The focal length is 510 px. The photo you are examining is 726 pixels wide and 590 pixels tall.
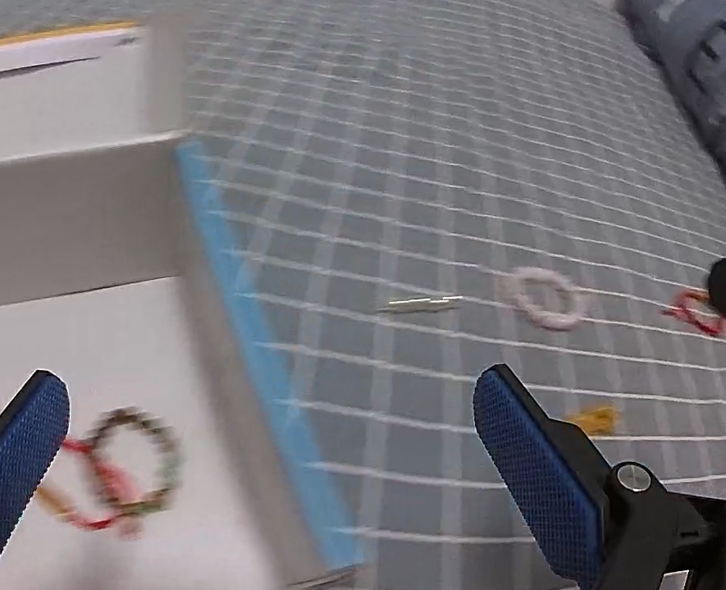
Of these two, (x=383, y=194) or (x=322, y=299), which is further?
(x=383, y=194)

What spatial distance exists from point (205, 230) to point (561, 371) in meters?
0.283

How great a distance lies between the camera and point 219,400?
289 mm

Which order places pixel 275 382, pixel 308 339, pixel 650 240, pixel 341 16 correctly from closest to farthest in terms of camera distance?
pixel 275 382
pixel 308 339
pixel 650 240
pixel 341 16

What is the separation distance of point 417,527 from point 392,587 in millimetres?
40

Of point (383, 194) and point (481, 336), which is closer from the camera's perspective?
point (481, 336)

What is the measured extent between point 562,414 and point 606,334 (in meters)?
0.104

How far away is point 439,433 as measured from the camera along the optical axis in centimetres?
31.4

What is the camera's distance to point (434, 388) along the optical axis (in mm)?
333

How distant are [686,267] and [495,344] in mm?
321

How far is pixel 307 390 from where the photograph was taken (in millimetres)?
311

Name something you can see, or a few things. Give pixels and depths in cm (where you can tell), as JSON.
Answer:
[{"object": "white cardboard box", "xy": [241, 324], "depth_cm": 20.0}, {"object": "red cord bracelet", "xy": [85, 500]}, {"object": "brown beaded bracelet", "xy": [139, 459]}]

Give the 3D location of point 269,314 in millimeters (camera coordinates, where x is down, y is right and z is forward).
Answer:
(14, -63, 338)

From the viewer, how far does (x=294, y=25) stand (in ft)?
2.200

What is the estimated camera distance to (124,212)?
27.0cm

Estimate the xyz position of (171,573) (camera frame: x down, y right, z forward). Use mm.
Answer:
(150, -93, 223)

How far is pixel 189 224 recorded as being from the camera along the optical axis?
10.56 inches

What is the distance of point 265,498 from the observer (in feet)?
0.776
